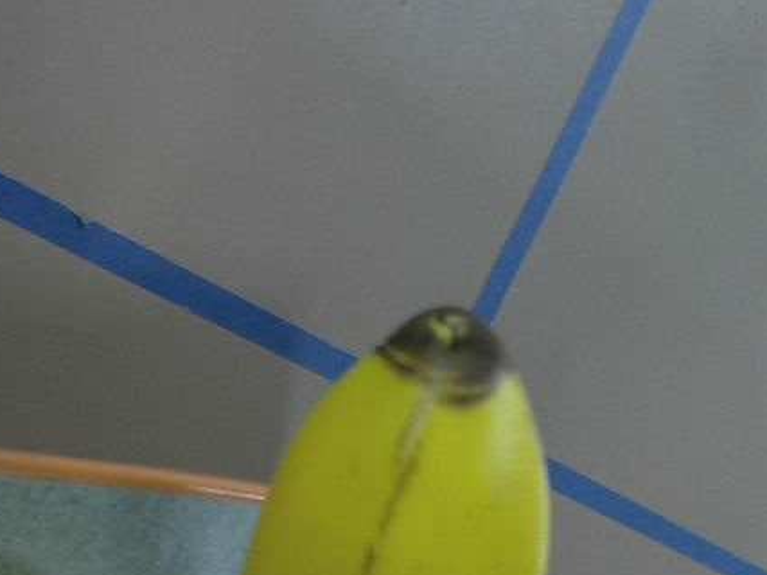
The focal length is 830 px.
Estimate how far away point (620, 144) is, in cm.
29.3
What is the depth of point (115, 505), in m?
0.173
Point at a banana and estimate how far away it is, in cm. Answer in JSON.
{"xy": [397, 563], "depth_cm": 11.8}
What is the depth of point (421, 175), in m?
0.261
